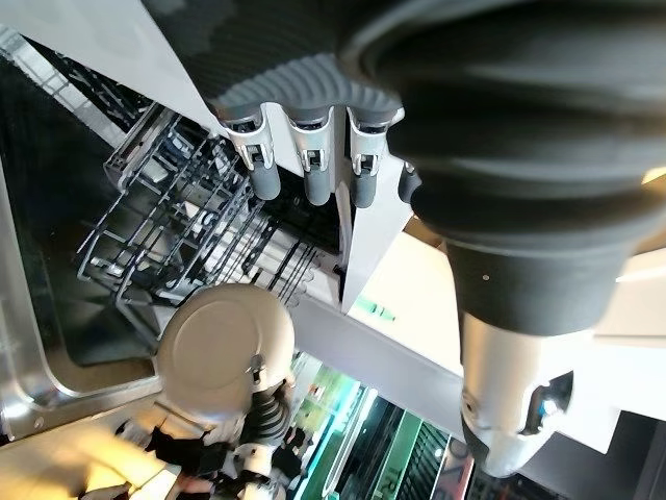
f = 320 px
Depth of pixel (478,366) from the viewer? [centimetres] 8.3 centimetres, roughly.
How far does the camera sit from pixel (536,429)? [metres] It's about 0.086 metres away.
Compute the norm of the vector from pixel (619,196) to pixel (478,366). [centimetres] About 5.0 centimetres apart.
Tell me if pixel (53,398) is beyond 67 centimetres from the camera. no
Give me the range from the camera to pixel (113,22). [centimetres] The depth is 21.5 centimetres.
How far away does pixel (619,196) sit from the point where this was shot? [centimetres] Close to 5.0 centimetres.
